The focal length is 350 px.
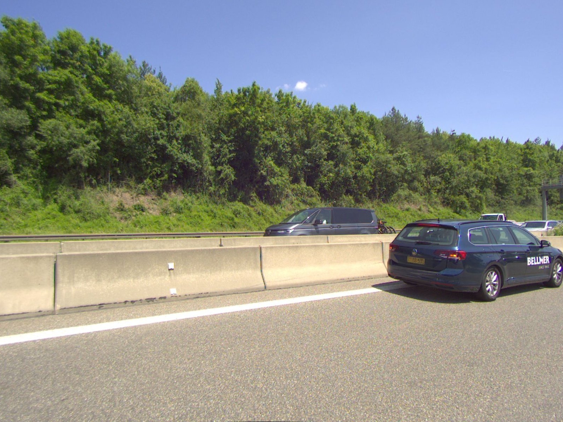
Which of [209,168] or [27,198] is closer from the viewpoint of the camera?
[27,198]

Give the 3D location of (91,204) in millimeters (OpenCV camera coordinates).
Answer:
(-15315, -511, 27314)

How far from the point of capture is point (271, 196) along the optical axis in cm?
4144

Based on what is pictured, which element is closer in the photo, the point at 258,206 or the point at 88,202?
the point at 88,202

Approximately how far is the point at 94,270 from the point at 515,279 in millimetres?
7764

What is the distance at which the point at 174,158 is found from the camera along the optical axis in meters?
35.0

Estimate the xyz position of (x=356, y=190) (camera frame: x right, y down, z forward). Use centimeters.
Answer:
(1063, -283, 4944)

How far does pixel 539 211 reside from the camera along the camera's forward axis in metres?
63.4

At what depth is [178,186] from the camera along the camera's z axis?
36598 millimetres

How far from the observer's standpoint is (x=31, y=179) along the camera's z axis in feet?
93.3

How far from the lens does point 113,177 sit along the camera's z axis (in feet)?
110

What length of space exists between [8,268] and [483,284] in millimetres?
7673

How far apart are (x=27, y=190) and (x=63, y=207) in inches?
131

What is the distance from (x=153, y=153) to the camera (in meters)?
33.9

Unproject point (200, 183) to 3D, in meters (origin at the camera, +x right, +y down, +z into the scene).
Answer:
(-8.85, -2.92, 37.60)

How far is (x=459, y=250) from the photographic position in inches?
242

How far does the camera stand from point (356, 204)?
155ft

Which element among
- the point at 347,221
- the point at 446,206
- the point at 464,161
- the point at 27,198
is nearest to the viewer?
the point at 347,221

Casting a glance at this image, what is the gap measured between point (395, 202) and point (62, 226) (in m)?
44.9

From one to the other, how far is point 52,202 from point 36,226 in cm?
392

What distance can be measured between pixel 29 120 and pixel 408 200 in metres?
50.7

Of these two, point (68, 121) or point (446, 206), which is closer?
point (68, 121)

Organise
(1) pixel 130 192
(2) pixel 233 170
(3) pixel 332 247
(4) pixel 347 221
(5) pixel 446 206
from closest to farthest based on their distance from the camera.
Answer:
(3) pixel 332 247 → (4) pixel 347 221 → (1) pixel 130 192 → (2) pixel 233 170 → (5) pixel 446 206
